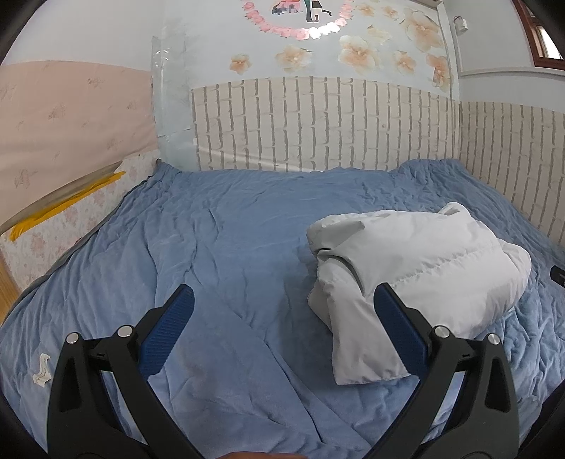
<question>Which one's nearer, pixel (308, 341) or pixel (118, 257)?</question>
<answer>pixel (308, 341)</answer>
<question>Which is at less depth: pixel (427, 159) or the wrinkled blue bedcover at (219, 247)?</question>
<answer>the wrinkled blue bedcover at (219, 247)</answer>
<question>please estimate depth for pixel (411, 153)</question>
<answer>1.236 metres</answer>
<question>Out of pixel (305, 105) and pixel (108, 227), which one is the farther away?</question>
<answer>pixel (305, 105)</answer>
<question>From where this photo was taken, how far away is pixel (420, 120)?</question>
<answer>1.124 metres</answer>
